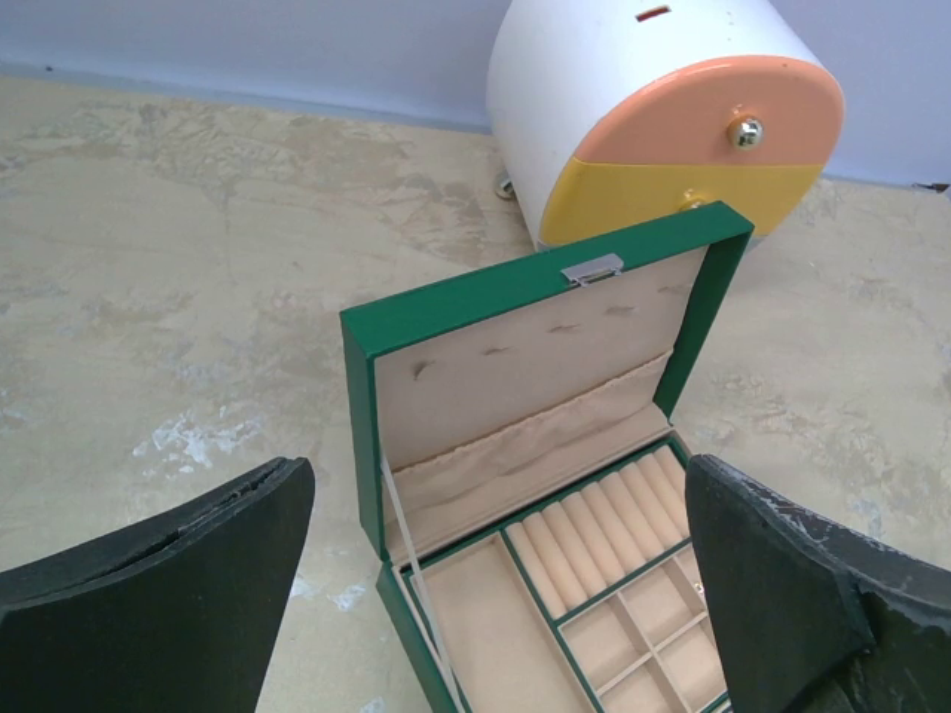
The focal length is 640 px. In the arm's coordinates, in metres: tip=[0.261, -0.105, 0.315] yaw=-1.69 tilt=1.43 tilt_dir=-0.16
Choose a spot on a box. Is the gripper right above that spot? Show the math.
Box: at (517, 364)
Where the gripper would land: (384, 668)
Offset right in the image ≈ 0.041 m
Offset up in the image ≈ 0.128 m
Image right, in the arm's axes = (cos(yaw), sin(yaw)) = (cos(-1.69), sin(-1.69)) = (-0.119, -0.993)
Image up, in the arm's axes = (-sin(yaw), cos(yaw)) = (0.993, -0.119)
Move = offset right * image right + offset up * image up = 0.041 * (-0.119, -0.993) + 0.128 * (0.993, -0.119) = (0.122, -0.056) m
Goal = tip + move = (0.261, -0.105) + (0.122, -0.056) = (0.383, -0.161) m
Length of the move = sqrt(0.122^2 + (-0.056)^2) = 0.134 m
Lined up (within 0.02 m)? 0.134 >= 0.02, so no
